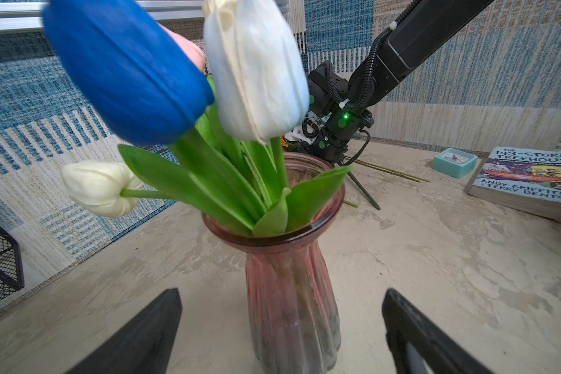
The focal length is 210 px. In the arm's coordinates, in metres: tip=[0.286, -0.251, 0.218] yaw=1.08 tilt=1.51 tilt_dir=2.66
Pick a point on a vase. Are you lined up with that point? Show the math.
Vase: at (291, 303)
Spot straight below the gripper: below the image
Offset right in the image ≈ 0.000 m
Offset up in the image ≈ 0.041 m
Image right, in the arm's axes = (cos(yaw), sin(yaw)) = (cos(1.08), sin(1.08)) = (0.471, 0.882)
Image up, in the arm's axes = (-sin(yaw), cos(yaw)) = (-0.882, 0.471)
Move = offset right * image right + offset up * image up = 0.000 * (0.471, 0.882) + 0.041 * (-0.882, 0.471) = (-0.036, 0.019) m
New position = tip + move = (0.286, -0.251) + (-0.036, 0.019) = (0.250, -0.232) m
Distance to move = sqrt((-0.036)^2 + 0.019^2) = 0.041 m
Lined up (within 0.02 m)? 0.041 >= 0.02, so no
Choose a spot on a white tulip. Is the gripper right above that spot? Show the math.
White tulip: at (254, 57)
Spot straight below the gripper: below the image
Offset right in the image ≈ 0.008 m
Offset up in the image ≈ 0.012 m
Image right, in the arm's axes = (cos(yaw), sin(yaw)) = (cos(1.08), sin(1.08)) = (0.471, 0.882)
Image up, in the arm's axes = (-sin(yaw), cos(yaw)) = (-0.882, 0.471)
Move = offset right * image right + offset up * image up = 0.008 * (0.471, 0.882) + 0.012 * (-0.882, 0.471) = (-0.007, 0.013) m
New position = tip + move = (0.286, -0.251) + (-0.007, 0.013) = (0.279, -0.238) m
Distance to move = sqrt((-0.007)^2 + 0.013^2) = 0.015 m
Lined up (within 0.02 m)? 0.015 < 0.02, so yes
